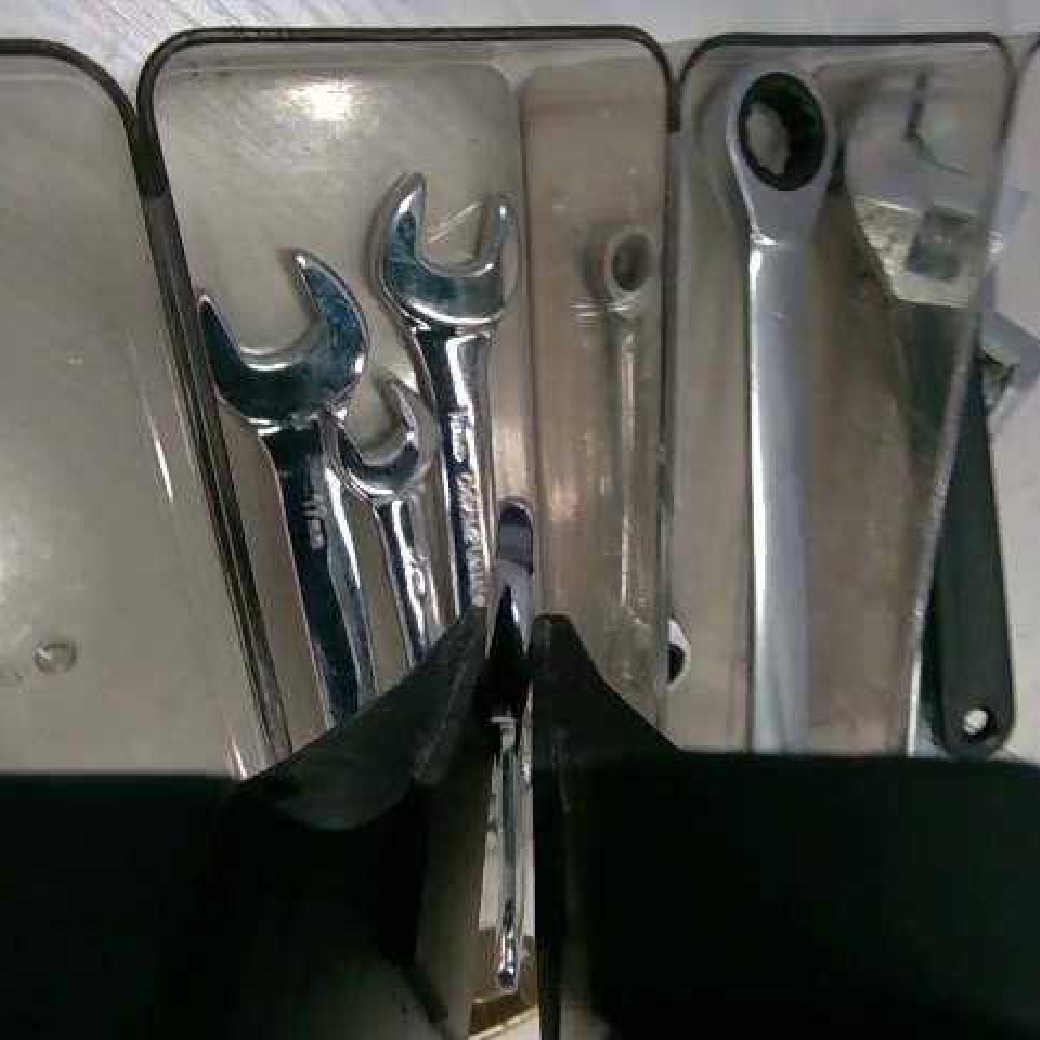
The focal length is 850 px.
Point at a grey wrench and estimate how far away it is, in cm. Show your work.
Position in the image: (781, 185)
Edge pixels: (769, 66), (810, 710)
Size in the image = √((810 - 769)² + (710 - 66)²) = 645 px
Actual size ≈ 15.8 cm
Distance = focal length × actual size / size in the image = 850 × 15.8 / 645 = 20.8 cm
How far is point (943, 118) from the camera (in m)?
0.20
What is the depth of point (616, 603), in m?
0.24
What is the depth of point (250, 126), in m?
0.16
